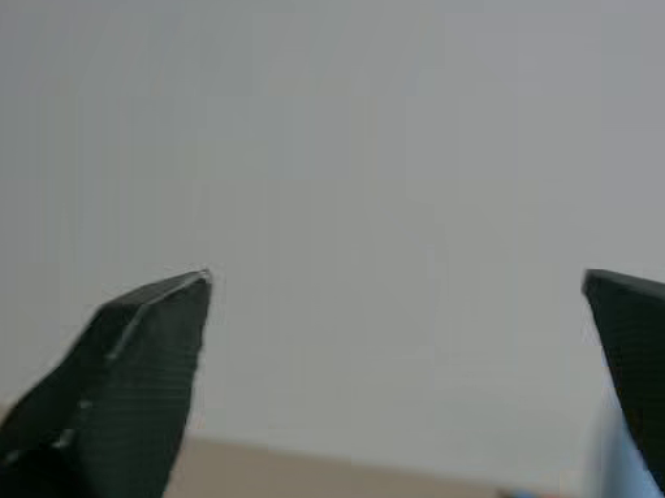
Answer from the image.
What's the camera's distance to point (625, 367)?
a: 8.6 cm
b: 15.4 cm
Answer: a: 8.6 cm
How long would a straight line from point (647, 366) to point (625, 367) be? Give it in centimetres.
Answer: 0.8 cm
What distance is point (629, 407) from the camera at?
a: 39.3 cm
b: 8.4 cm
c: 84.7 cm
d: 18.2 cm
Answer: b: 8.4 cm
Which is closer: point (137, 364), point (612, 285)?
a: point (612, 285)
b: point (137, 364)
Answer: b: point (137, 364)
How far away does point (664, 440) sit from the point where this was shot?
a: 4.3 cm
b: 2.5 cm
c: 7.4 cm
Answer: c: 7.4 cm
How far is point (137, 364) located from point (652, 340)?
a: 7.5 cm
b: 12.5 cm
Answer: a: 7.5 cm
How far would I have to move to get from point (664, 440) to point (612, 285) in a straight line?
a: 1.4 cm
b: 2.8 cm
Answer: b: 2.8 cm
